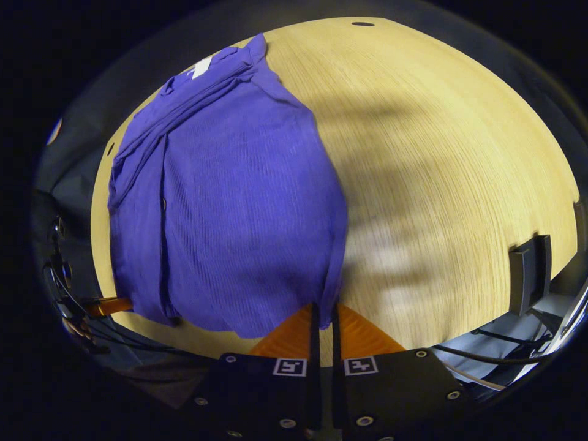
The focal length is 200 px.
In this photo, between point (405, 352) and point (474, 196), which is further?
point (474, 196)

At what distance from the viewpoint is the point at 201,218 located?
6.46 inches

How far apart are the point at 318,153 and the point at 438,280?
147 mm

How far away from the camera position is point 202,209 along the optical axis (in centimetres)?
16.6

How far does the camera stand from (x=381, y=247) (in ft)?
0.422

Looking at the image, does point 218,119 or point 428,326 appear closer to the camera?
point 428,326

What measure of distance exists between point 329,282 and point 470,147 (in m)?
0.184

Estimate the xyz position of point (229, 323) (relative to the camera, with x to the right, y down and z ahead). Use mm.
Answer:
(-59, 99, 143)

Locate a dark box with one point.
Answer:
(528, 269)

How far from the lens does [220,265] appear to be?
0.152 metres

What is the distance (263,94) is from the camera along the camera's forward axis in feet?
0.568

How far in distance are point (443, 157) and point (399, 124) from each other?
0.052 m

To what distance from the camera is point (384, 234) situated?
12.9cm

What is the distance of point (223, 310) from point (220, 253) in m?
0.056

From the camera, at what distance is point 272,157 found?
0.158 metres

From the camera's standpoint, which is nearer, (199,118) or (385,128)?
(385,128)

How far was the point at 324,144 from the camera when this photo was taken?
0.503 feet

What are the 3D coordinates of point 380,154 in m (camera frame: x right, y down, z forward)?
(0.068, -0.061, 0.139)
